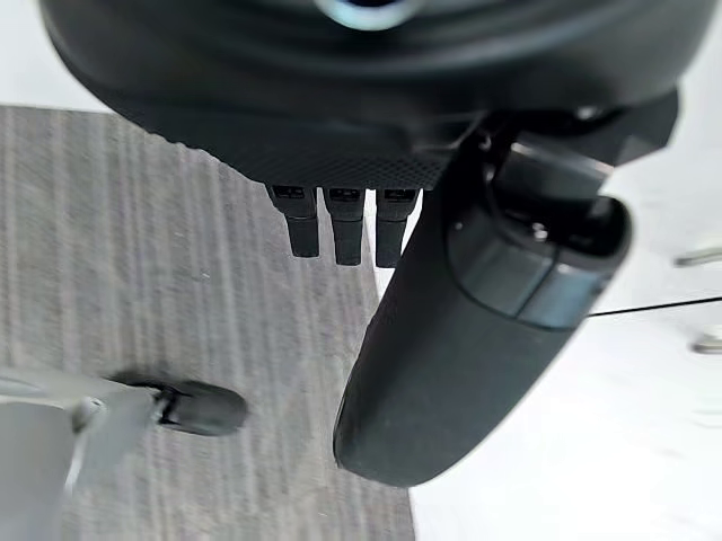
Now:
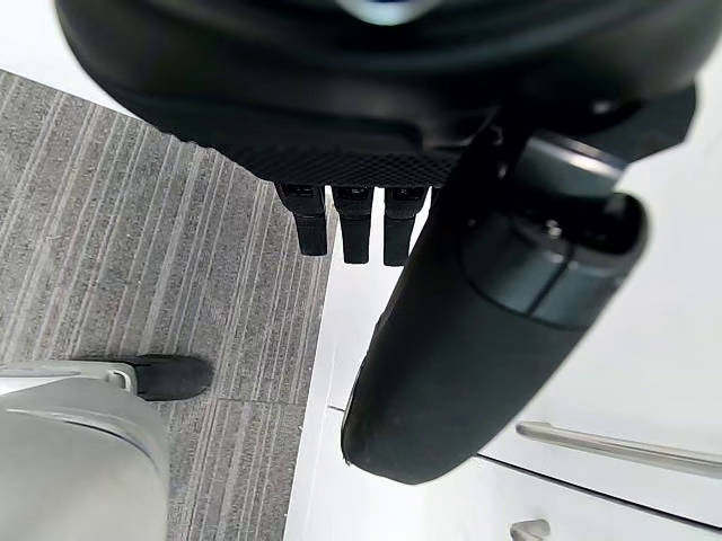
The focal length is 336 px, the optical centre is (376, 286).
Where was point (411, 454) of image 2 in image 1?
on the gripper
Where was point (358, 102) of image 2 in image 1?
moved
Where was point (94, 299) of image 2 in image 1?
[171, 302]
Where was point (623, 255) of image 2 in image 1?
on the gripper
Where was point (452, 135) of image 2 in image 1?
on the gripper
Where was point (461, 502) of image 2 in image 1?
[607, 354]
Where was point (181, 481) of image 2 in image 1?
[305, 438]
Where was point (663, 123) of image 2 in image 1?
on the gripper
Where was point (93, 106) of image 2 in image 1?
[93, 115]
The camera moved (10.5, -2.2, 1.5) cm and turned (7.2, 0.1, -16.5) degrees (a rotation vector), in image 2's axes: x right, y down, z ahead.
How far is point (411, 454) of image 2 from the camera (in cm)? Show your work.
Same point in image 1: it moves with the camera, so can't triangulate
Depth by eye ≈ 7.4 cm
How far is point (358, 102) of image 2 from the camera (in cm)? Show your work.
Same point in image 1: it moved, so can't triangulate
Depth by eye ≈ 5.0 cm
